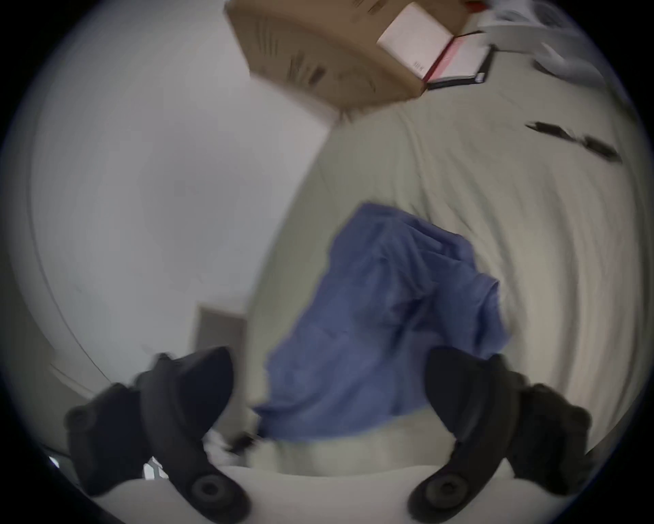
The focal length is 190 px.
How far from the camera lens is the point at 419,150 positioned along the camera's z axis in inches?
10.90

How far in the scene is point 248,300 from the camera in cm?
104.3

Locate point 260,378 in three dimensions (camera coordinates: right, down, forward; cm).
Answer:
(-23.0, 40.2, 56.7)

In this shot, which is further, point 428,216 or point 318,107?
point 318,107

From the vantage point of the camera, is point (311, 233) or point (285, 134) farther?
point (285, 134)

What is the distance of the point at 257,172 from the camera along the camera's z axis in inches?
34.17

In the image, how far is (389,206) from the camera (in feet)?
0.97

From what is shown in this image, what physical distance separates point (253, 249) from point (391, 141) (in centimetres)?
99.5

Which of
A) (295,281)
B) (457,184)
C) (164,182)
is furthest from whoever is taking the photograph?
(164,182)

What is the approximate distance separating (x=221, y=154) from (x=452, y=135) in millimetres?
943

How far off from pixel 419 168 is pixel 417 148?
1.87 inches

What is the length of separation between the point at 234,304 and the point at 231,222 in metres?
0.69

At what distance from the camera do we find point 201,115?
1.979 ft

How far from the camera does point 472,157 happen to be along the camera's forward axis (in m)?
0.19

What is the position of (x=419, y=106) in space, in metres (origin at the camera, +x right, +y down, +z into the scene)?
(0.197, -0.332, 0.295)

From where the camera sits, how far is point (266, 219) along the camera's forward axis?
1037mm

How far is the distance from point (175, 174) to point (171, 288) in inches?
33.05

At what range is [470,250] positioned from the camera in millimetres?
173

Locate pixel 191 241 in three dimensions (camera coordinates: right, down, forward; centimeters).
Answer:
(-81.3, -12.4, 97.2)

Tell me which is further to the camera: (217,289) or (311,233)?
(217,289)

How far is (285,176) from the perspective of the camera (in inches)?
36.22

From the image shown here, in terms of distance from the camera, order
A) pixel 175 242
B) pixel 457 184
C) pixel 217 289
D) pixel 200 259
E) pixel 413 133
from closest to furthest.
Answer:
pixel 457 184 < pixel 413 133 < pixel 175 242 < pixel 200 259 < pixel 217 289

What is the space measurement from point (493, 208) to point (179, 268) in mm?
1471
